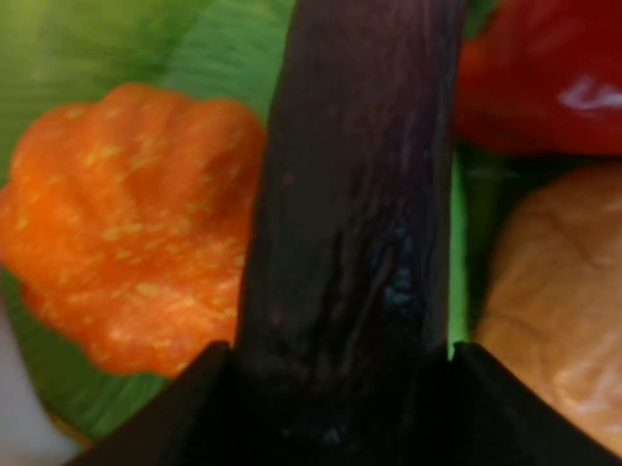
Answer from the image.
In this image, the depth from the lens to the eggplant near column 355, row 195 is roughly 10.5 cm.
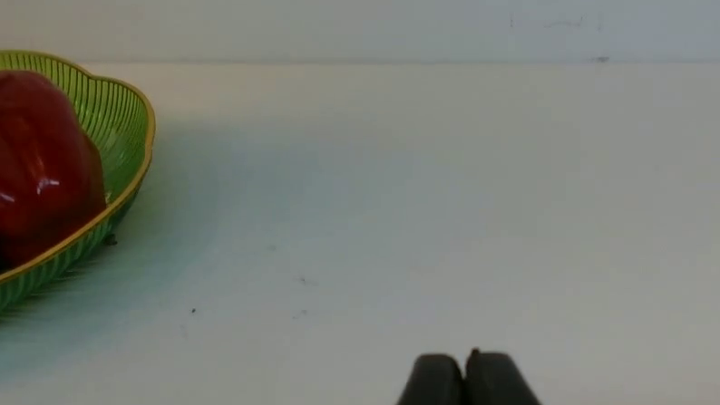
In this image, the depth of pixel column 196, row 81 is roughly 56.5 cm.
